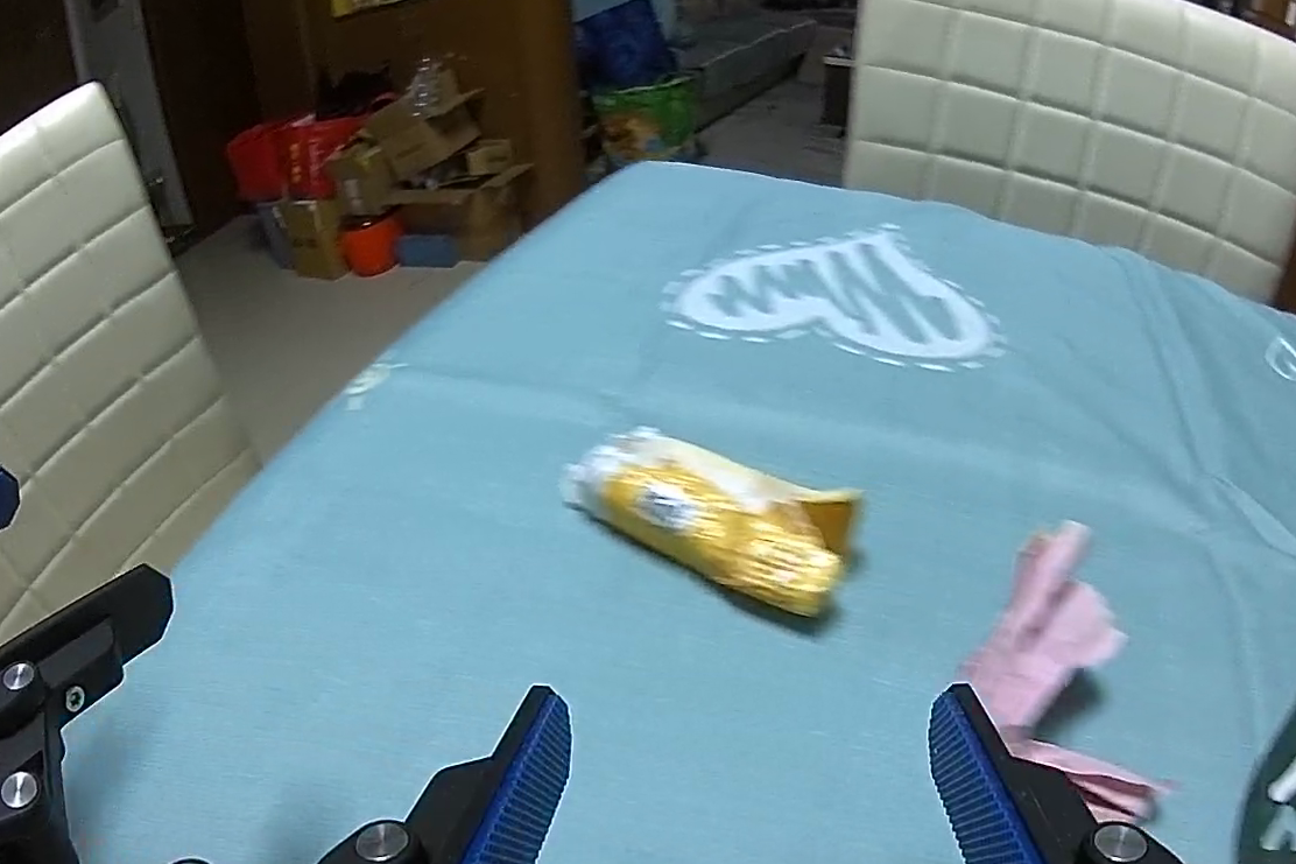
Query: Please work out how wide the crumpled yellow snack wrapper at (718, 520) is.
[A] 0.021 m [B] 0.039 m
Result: [B]
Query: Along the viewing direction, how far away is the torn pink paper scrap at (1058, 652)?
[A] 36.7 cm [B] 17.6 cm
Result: [B]
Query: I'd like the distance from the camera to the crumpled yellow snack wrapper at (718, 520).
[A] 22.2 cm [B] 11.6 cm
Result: [A]
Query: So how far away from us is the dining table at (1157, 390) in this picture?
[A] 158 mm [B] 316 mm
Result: [B]
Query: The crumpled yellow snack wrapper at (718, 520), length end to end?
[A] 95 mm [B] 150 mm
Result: [A]
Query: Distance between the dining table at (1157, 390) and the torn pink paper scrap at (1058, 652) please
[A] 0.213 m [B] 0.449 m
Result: [A]
